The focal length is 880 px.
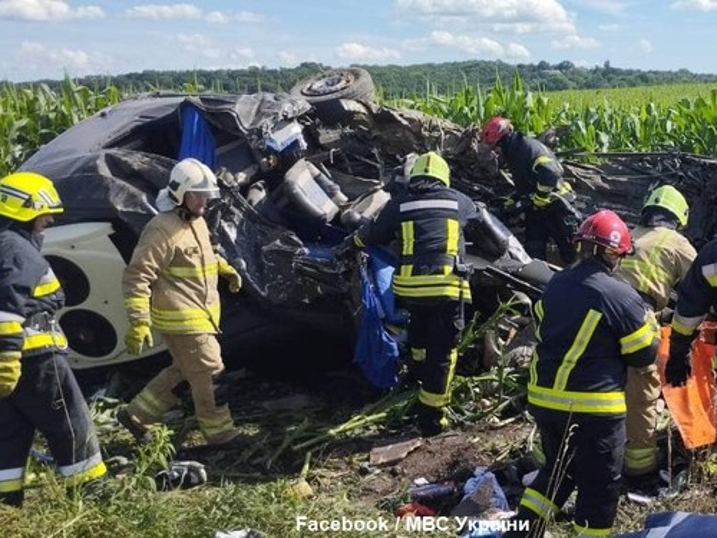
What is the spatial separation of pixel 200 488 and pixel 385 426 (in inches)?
53.1

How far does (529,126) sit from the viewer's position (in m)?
10.6

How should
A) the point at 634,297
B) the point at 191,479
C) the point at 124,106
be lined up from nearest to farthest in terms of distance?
1. the point at 634,297
2. the point at 191,479
3. the point at 124,106

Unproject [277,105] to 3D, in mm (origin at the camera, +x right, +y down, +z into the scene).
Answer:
(-656, -1327, 7141)

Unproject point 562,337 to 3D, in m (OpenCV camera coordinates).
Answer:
(0.96, 0.32, 4.07)

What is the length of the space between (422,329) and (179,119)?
2590mm

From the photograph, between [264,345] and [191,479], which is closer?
[191,479]

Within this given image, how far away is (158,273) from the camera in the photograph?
17.8 feet

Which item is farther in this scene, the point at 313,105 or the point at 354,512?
the point at 313,105

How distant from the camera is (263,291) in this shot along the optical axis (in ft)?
20.5

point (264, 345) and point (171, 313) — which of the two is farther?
point (264, 345)

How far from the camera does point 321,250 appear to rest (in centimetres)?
653

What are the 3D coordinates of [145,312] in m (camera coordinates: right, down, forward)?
(-1.27, 0.26, 5.28)

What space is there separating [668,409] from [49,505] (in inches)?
132

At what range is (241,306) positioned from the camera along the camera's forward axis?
6440 mm

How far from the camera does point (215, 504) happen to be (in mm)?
4426

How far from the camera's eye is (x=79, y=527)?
4154 millimetres

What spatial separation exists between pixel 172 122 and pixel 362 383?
8.36 feet

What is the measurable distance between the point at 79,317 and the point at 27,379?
75.9 inches

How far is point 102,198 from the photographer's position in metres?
6.19

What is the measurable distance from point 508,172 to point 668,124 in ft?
9.08

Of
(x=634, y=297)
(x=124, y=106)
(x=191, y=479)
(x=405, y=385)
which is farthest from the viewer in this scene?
(x=124, y=106)

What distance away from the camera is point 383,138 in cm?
801
